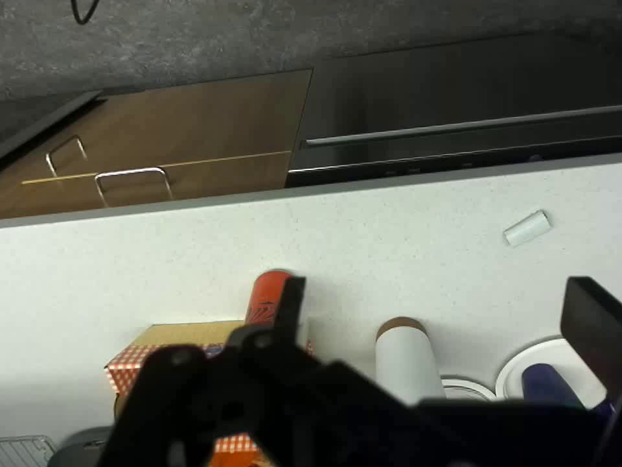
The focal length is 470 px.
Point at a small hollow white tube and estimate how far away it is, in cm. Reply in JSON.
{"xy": [527, 228], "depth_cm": 59.0}
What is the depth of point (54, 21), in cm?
136.0
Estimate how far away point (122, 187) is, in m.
0.729
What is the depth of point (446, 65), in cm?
107.9
